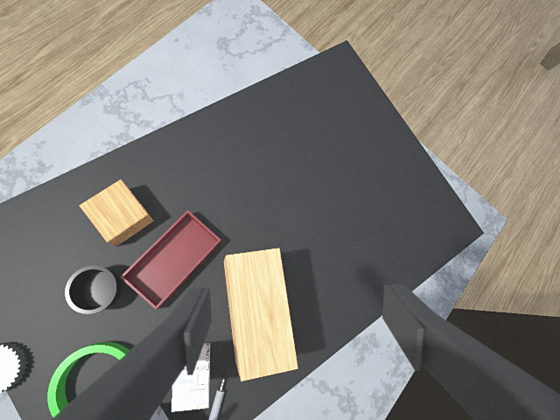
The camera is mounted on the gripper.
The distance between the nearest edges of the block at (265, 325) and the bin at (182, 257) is 21 mm.
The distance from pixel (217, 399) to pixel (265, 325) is 133 mm.
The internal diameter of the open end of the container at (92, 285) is 46 mm.
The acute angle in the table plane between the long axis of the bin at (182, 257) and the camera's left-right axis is 49°.
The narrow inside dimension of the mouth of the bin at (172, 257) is 54 mm.
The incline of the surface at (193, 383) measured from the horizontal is 0°.
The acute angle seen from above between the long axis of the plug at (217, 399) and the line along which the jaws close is 74°.
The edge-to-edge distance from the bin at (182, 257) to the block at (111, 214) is 27 mm.
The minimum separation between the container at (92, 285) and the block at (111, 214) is 28 mm.
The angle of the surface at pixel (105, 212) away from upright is 90°.
